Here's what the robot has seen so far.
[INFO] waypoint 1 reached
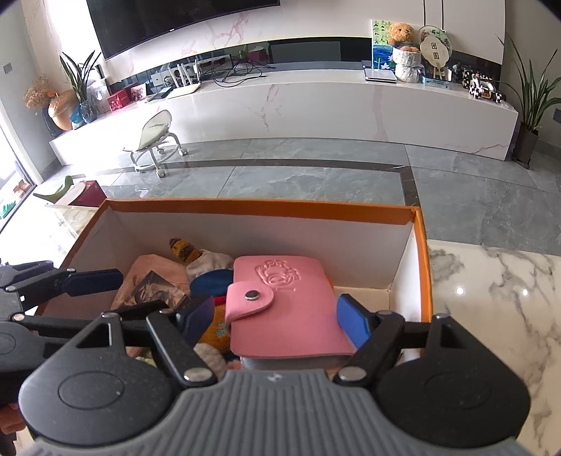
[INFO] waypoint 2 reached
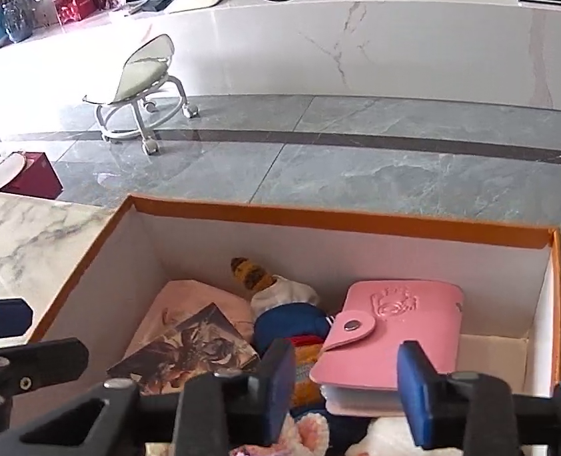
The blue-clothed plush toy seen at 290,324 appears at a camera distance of 316 mm.
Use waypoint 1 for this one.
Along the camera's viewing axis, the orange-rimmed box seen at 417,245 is 154 mm out.
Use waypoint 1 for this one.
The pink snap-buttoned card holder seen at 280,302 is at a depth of 152 mm.
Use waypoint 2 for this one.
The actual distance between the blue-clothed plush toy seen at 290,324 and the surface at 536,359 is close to 155 mm.
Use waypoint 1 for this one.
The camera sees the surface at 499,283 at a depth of 220 mm.
